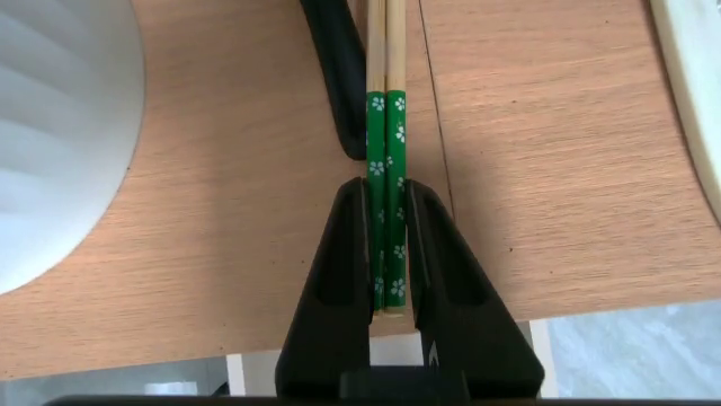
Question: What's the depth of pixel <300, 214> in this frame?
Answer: Approximately 14.7 cm

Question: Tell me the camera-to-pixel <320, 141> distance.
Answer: Approximately 14.5 cm

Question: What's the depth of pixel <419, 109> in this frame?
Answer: Approximately 14.2 cm

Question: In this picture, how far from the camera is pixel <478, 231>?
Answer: Approximately 14.2 cm

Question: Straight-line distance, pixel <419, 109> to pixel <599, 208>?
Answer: Approximately 7.7 cm

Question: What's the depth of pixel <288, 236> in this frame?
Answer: Approximately 14.8 cm

